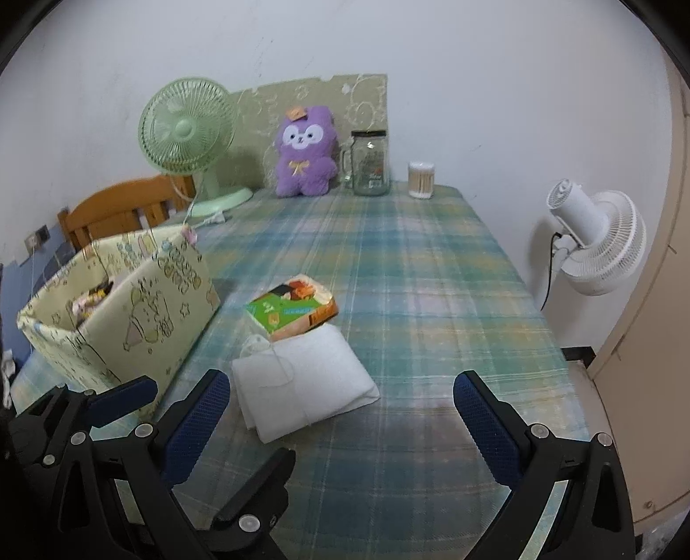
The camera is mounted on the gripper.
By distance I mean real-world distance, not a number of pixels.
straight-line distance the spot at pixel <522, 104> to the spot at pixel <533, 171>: 7 inches
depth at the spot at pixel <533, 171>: 21 inches
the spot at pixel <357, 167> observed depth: 21 inches
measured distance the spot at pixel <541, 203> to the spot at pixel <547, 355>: 24 inches
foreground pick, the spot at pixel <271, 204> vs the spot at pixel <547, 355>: the spot at pixel <547, 355>
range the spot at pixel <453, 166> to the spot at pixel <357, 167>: 10 inches
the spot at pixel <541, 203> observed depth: 23 inches
